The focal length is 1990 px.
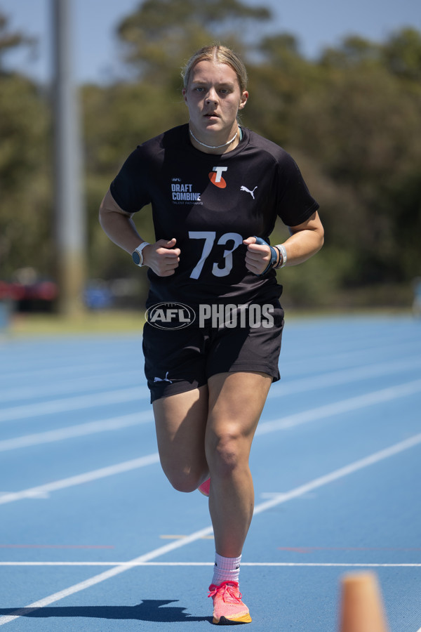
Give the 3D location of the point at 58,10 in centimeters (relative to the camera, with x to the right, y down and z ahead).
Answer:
(-489, -980, 6412)

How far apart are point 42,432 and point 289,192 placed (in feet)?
39.7

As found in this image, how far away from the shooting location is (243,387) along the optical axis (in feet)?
26.7

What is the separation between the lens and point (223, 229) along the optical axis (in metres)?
8.22

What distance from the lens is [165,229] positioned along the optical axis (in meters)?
8.44

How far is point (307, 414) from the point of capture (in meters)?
23.1

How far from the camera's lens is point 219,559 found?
8.09 metres

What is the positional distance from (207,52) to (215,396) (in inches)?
57.9

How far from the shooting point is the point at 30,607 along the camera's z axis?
8734 mm

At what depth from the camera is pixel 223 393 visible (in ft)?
26.7

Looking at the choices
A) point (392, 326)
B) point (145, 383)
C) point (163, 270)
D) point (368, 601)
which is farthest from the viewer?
point (392, 326)

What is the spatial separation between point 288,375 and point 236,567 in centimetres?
2464

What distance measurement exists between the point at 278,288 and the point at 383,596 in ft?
4.81

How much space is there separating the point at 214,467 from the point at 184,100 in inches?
64.5

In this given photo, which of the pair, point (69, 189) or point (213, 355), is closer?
point (213, 355)

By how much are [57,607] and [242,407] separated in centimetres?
137

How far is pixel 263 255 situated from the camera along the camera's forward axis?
7.96 metres

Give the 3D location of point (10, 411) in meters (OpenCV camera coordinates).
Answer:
(-2.36, 1.13, 23.47)

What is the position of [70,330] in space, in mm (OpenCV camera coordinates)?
(-4067, 418, 57937)

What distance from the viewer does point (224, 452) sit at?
798cm

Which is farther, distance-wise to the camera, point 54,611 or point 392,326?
point 392,326

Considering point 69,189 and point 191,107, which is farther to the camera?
point 69,189

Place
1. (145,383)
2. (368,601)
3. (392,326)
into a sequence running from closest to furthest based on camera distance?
1. (368,601)
2. (145,383)
3. (392,326)
